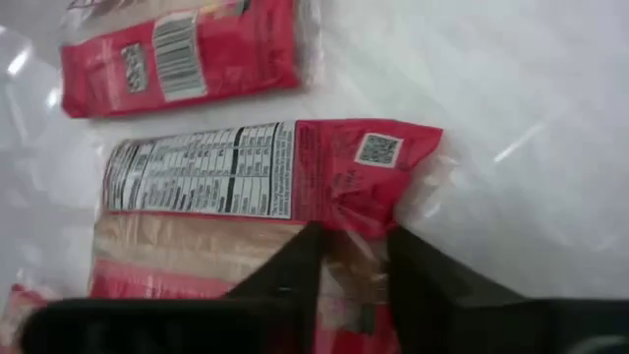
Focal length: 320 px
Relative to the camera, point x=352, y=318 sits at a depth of 3.6 inches.
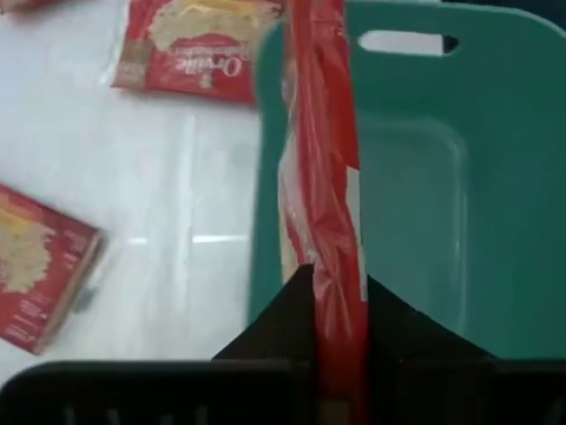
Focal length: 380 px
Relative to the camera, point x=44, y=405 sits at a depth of 1.4 inches.
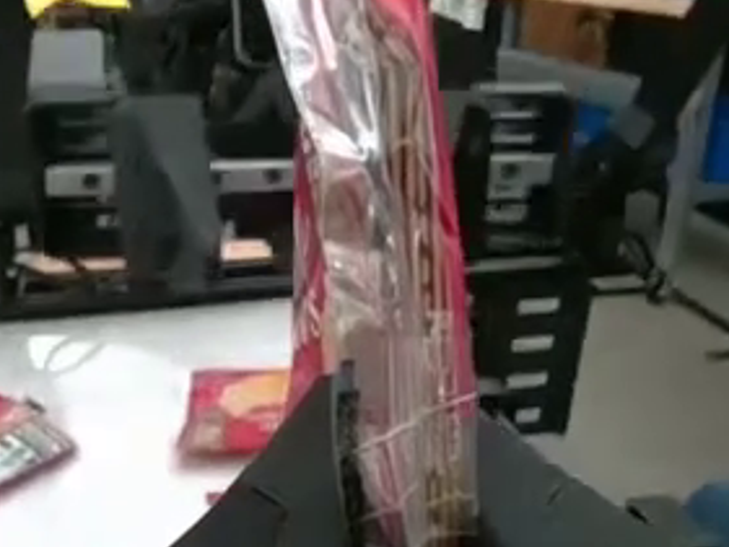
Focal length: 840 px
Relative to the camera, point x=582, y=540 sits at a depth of 2.6 inches.
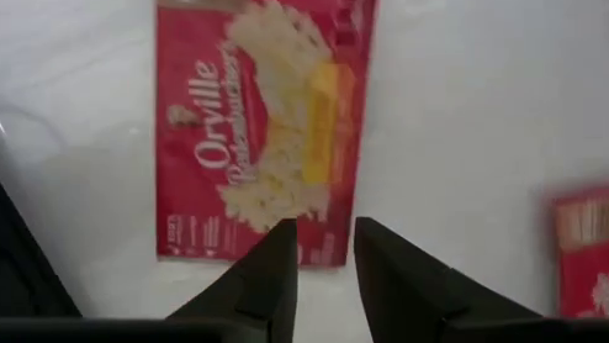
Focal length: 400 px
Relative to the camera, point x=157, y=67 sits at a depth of 7.3 inches.
